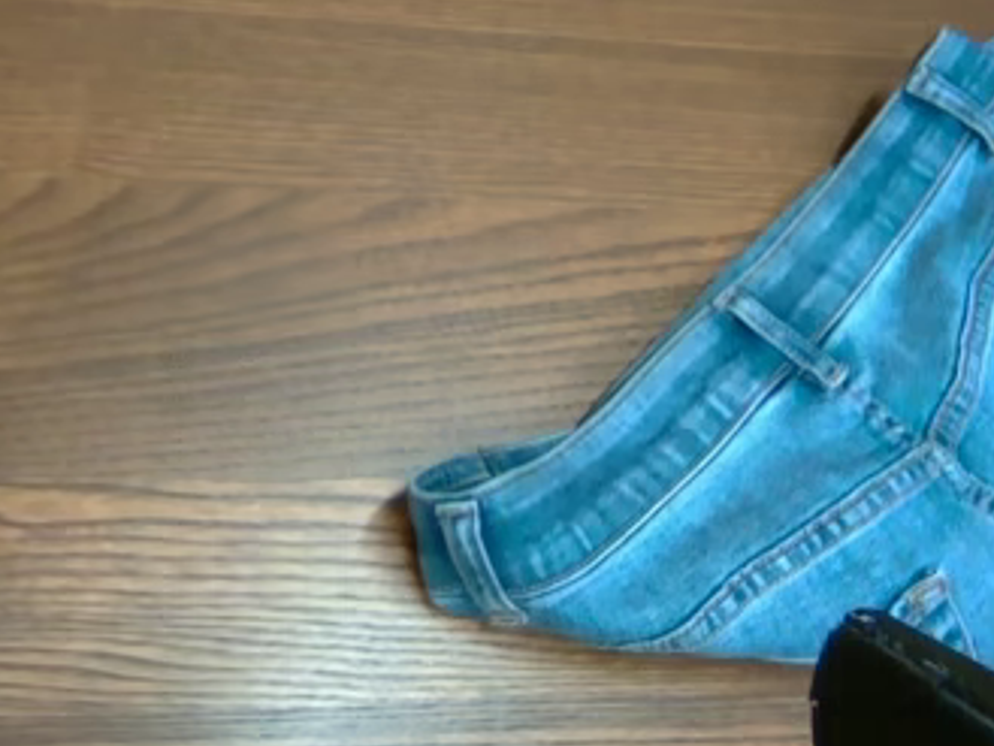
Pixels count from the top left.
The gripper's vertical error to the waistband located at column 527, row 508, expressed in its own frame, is 129 millimetres down.
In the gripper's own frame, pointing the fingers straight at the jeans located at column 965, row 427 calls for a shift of 223 millimetres to the right and 128 millimetres down.
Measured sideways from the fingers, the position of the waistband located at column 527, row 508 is 55 millimetres to the right.
